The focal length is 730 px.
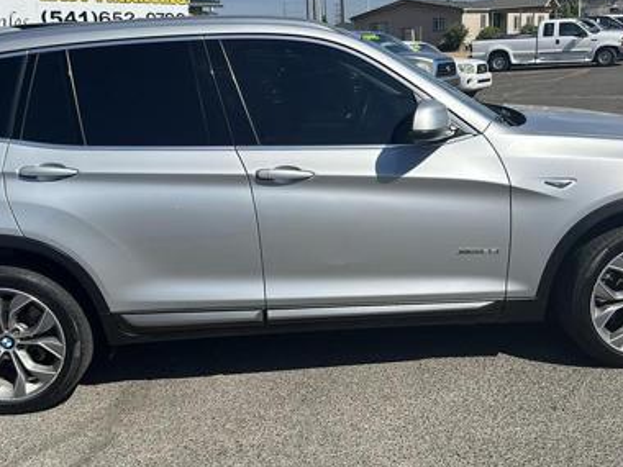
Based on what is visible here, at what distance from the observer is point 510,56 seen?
30.6 meters

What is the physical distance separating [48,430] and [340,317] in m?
1.49

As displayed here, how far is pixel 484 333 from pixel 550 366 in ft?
1.70

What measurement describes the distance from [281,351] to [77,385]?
1114 mm

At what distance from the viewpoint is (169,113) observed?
342 centimetres

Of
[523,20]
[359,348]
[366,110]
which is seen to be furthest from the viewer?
[523,20]

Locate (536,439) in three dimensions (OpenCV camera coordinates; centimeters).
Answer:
(97, 89, 316)

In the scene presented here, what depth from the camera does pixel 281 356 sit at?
13.4ft

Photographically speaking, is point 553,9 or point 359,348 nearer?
point 359,348

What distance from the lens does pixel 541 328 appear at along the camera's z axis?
14.1ft

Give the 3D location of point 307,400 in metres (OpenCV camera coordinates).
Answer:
(-0.02, 0.82, 3.59)

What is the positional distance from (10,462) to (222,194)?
151cm

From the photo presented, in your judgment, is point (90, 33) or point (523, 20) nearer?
point (90, 33)

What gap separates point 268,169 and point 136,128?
0.66 m

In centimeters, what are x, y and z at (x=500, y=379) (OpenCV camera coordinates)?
(95, 73, 369)

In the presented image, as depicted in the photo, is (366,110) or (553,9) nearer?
(366,110)

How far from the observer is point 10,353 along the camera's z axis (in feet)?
11.6

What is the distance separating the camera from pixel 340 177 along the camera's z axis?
3.35 meters

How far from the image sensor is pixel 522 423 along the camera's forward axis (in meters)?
3.30

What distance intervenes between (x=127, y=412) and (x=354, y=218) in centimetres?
147

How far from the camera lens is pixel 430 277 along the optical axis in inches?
139

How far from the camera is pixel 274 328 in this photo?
3.60 m

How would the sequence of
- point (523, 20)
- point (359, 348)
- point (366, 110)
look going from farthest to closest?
point (523, 20)
point (359, 348)
point (366, 110)
